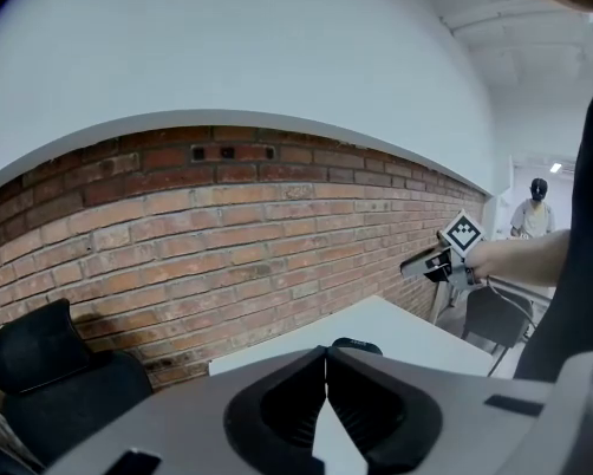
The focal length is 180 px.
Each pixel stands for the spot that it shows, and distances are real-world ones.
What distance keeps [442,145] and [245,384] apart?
116.0 centimetres

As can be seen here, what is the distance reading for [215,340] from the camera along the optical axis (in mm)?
516

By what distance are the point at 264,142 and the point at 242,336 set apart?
628mm

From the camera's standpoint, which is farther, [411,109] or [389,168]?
[389,168]

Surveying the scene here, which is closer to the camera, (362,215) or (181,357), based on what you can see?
(181,357)

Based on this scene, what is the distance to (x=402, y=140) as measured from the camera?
1.851 ft

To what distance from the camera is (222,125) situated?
451mm

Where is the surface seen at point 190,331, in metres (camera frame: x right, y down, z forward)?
(-0.341, 0.282, 0.479)

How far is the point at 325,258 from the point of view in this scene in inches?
26.30

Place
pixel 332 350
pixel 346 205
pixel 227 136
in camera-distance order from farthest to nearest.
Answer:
pixel 346 205, pixel 227 136, pixel 332 350

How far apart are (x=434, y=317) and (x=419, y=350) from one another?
1.28 metres

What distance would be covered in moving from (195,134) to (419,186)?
1078 mm

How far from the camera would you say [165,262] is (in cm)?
43.8

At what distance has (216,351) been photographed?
1.706 feet

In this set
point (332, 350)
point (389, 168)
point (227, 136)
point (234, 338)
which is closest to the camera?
point (332, 350)

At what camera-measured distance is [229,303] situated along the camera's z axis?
52.9 centimetres

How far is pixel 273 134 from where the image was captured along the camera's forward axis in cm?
51.4

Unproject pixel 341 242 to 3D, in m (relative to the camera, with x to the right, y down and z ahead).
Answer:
(0.180, 0.019, 0.693)

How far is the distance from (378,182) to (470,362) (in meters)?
0.79

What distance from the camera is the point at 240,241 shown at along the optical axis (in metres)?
0.52

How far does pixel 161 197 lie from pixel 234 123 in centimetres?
25.9

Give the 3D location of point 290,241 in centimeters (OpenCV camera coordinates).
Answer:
(-2.2, 1.3, 59.4)

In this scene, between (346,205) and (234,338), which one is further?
(346,205)
